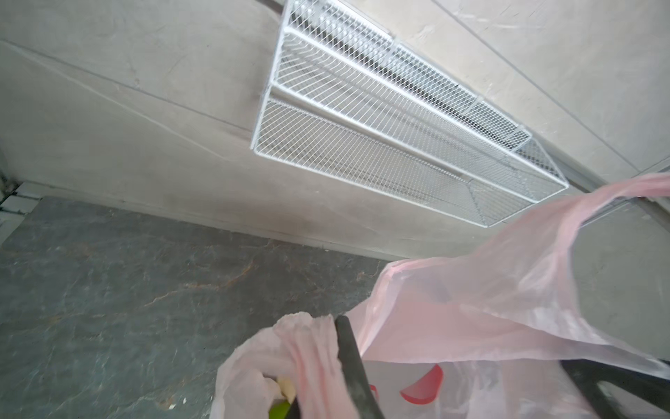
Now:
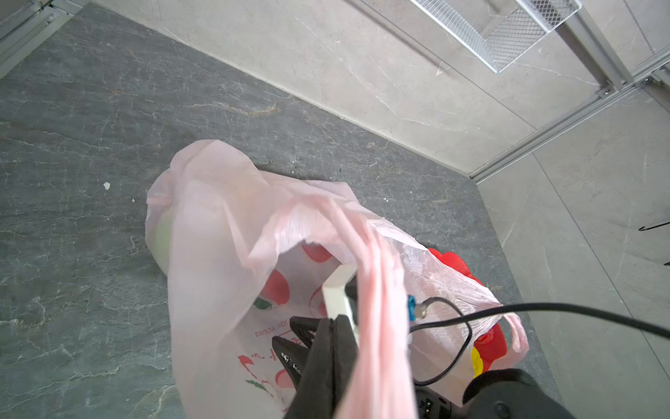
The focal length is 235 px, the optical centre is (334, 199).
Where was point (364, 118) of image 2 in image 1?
[351, 242]
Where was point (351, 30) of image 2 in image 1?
[329, 183]
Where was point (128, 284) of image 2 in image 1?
out of view
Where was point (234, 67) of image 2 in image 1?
[207, 225]
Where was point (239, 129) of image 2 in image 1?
[207, 315]
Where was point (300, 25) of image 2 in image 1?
[276, 184]
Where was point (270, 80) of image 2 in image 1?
[247, 228]
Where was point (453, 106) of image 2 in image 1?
[444, 224]
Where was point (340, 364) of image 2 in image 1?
on the gripper
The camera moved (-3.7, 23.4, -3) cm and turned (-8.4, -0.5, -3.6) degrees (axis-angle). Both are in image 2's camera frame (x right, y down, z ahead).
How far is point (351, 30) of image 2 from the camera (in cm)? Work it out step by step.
Same point in image 1: (329, 183)
Lens distortion: small, but non-square pixels can throw off triangulation
Depth ≈ 49.6 cm
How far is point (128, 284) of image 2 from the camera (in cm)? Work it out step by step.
Same point in image 1: out of view, so can't triangulate
Depth ≈ 27.0 cm
